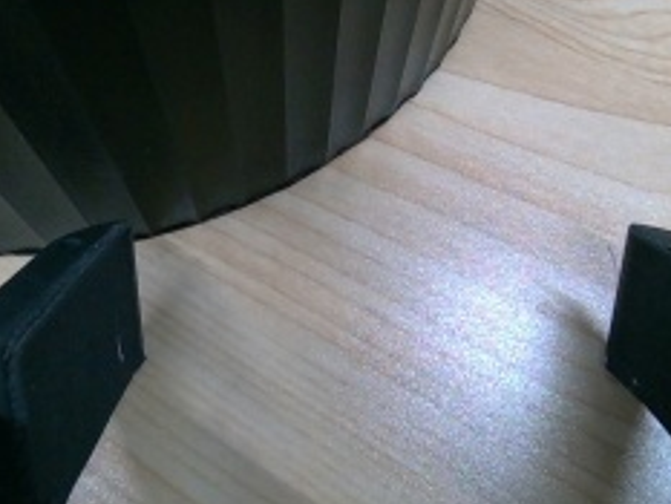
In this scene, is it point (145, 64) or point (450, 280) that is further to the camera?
point (450, 280)

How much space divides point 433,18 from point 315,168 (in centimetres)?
3.4

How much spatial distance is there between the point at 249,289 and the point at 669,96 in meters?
0.094

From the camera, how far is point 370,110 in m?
0.114

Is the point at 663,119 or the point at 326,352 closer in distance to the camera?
the point at 326,352

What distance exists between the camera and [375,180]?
11.8 centimetres

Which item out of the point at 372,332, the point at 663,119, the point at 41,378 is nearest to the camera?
the point at 41,378

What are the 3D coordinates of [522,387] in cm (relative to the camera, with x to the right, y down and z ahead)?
(3.0, 2.1, 10.2)

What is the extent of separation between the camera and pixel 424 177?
11.8 centimetres

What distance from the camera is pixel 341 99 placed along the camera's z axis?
0.102m

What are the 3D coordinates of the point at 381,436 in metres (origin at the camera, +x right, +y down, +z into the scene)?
(0.007, 0.028, 0.098)

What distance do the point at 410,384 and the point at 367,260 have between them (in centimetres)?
2.3

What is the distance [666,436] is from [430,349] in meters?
0.038

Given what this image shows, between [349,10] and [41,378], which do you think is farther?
[349,10]

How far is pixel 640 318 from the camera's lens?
8.3 centimetres

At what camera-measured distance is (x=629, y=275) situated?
8.5 cm

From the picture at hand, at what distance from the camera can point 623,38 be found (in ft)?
0.444

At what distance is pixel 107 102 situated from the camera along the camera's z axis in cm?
7.6

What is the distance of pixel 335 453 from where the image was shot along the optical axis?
96 mm

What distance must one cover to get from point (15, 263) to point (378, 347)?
0.212 feet

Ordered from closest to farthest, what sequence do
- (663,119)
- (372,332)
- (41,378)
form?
(41,378), (372,332), (663,119)

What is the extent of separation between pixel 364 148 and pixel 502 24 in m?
0.046

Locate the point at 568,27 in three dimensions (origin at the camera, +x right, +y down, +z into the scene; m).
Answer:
(0.052, -0.050, 0.137)
